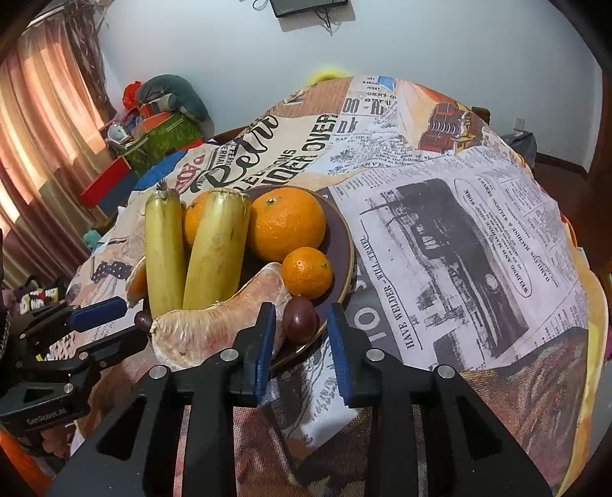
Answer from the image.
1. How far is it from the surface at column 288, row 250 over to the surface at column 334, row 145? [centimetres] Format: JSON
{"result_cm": 27.2}
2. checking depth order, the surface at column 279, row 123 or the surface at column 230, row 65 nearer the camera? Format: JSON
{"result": "surface at column 279, row 123"}
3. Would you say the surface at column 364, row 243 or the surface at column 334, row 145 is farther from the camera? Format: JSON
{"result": "surface at column 334, row 145"}
